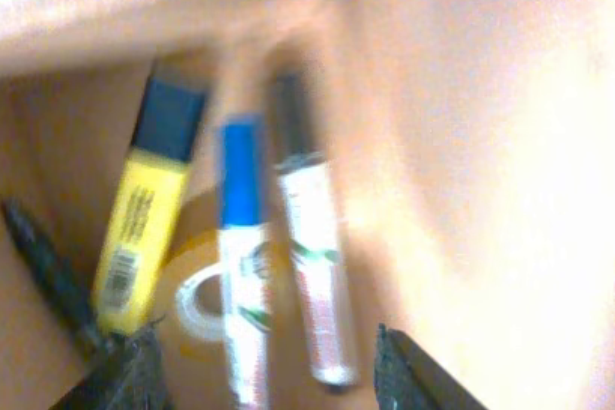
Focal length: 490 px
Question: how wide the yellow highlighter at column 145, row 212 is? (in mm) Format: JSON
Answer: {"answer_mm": 26}

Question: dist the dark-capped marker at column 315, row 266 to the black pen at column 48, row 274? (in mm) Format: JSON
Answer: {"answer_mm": 108}

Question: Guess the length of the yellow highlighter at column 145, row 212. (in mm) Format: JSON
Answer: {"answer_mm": 111}

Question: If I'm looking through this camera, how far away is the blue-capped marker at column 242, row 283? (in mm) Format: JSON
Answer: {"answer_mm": 193}

